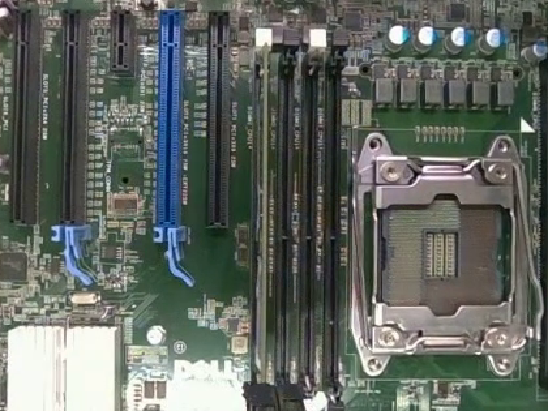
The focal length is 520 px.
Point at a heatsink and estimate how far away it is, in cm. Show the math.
Position in the image: (64, 385)
Opposite edges: (8, 380), (118, 380)
Span in the image = 118 - 8 = 110 px
Real span ≈ 4.4 cm
Depth = focal length * real span / span in the image = 520 * 4.4 / 110 = 20.8 cm
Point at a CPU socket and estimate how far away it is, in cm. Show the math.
Position in the image: (441, 262)
Opposite edges: (444, 158), (444, 354)
Span in the image = 354 - 158 = 196 px
Real span ≈ 8.3 cm
Depth = focal length * real span / span in the image = 520 * 8.3 / 196 = 22.0 cm
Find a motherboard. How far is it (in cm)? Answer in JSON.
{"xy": [313, 145], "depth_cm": 22.0}
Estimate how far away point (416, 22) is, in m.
0.22
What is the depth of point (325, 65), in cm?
21.7
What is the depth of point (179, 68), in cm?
21.5
